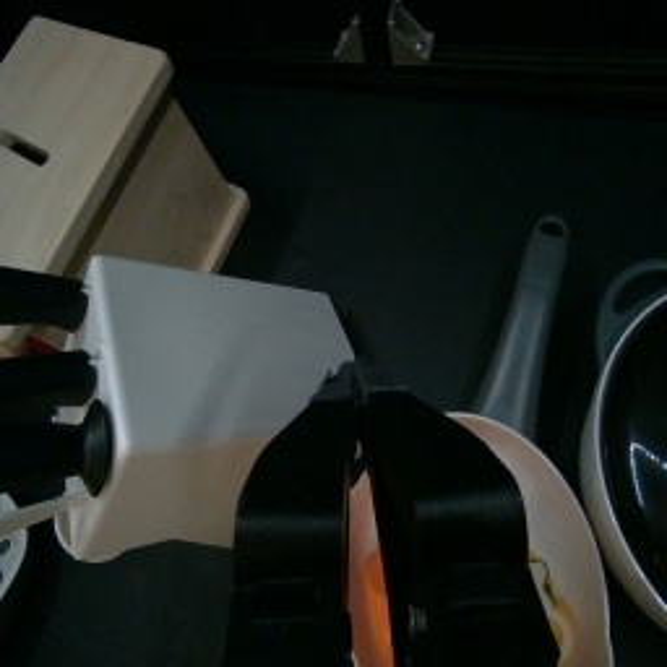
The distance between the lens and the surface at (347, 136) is 34 centimeters.
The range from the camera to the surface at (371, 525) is 22 centimeters.
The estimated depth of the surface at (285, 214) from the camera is 33 centimeters.
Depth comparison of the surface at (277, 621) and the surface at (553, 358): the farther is the surface at (553, 358).
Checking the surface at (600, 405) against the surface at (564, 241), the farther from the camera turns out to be the surface at (564, 241).
